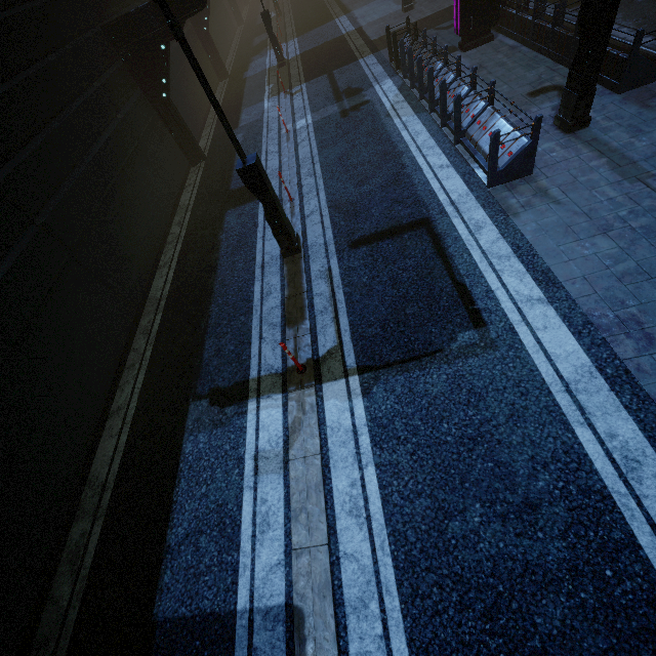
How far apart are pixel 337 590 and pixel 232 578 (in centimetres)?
159

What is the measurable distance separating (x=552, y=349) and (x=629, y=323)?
118cm

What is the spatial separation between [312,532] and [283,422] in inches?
72.1

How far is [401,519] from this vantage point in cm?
452

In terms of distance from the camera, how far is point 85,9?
34.3ft

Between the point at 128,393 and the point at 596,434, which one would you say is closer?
the point at 596,434

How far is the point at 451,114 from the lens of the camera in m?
9.70

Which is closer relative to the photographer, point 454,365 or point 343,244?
point 454,365

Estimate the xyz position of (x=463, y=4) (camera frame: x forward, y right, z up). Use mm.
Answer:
(11656, 4826, 11492)

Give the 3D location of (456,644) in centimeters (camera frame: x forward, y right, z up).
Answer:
(368, 144, -355)

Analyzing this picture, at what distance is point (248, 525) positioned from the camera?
16.7 feet

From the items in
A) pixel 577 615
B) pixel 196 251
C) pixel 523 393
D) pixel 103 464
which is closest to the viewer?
pixel 577 615

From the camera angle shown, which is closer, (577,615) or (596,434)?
(577,615)

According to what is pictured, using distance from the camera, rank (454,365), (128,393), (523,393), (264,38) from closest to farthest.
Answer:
(523,393) → (454,365) → (128,393) → (264,38)

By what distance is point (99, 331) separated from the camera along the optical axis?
797cm

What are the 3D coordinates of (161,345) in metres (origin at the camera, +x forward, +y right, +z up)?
(8.23, -4.18, -0.45)

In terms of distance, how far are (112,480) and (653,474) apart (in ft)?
28.1

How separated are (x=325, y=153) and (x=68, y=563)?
12.5m

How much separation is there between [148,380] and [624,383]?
8.93m

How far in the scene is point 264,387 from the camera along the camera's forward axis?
6508 mm

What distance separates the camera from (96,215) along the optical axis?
8867 millimetres

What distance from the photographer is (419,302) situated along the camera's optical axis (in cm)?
654

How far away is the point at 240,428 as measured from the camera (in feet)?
20.2
